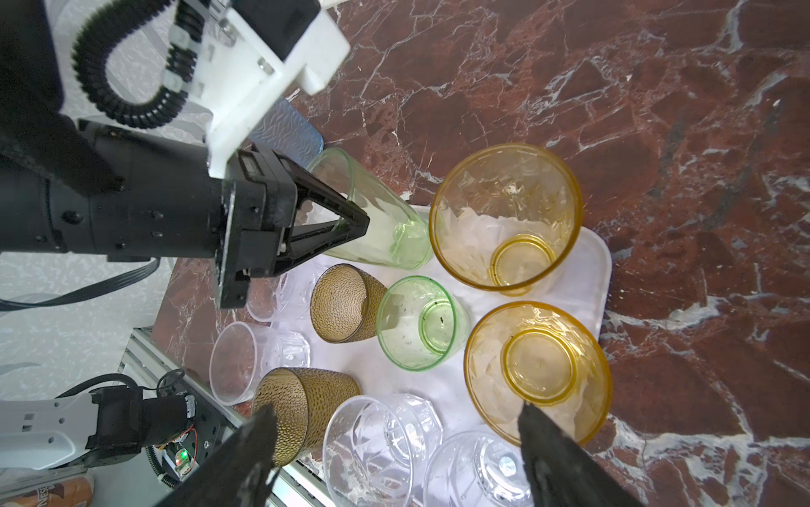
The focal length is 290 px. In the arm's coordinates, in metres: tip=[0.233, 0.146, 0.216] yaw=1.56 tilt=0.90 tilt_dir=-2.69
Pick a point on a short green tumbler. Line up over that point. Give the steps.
Short green tumbler: at (423, 321)
Where the gripper would land: (484, 386)
Offset right in the picture ≈ -0.079 m
Offset up in the picture ≈ 0.052 m
Picture right, in the arm's axes = (cos(yaw), sin(yaw)) = (cos(1.56), sin(1.56)) = (0.011, 1.000)
Picture up, in the arm's axes = (-sin(yaw), cos(yaw)) = (-1.000, 0.011)
Move = offset right × picture right + offset up × picture up = -0.079 × (0.011, 1.000) + 0.052 × (-1.000, 0.011) = (-0.053, -0.078) m
Target = tip + move = (0.233, 0.146) + (-0.053, -0.078) = (0.180, 0.068) m
Length of the move = √((-0.053)² + (-0.078)²) = 0.094 m
Lined up before the move (within 0.02 m)? 0.094 ≥ 0.02, so no
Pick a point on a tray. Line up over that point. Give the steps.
Tray: at (578, 294)
Where the gripper would land: (484, 386)
Offset right in the picture ≈ 0.069 m
Offset up in the picture ≈ 0.068 m
Picture right, in the arm's axes = (cos(yaw), sin(yaw)) = (cos(1.56), sin(1.56)) = (0.011, 1.000)
Picture up, in the arm's axes = (-sin(yaw), cos(yaw)) = (-1.000, 0.011)
Move = offset right × picture right + offset up × picture up = 0.069 × (0.011, 1.000) + 0.068 × (-1.000, 0.011) = (-0.067, 0.070) m
Target = tip + move = (0.233, 0.146) + (-0.067, 0.070) = (0.166, 0.216) m
Length of the move = √((-0.067)² + 0.070²) = 0.097 m
Lined up before the move (within 0.02 m)? 0.097 ≥ 0.02, so no
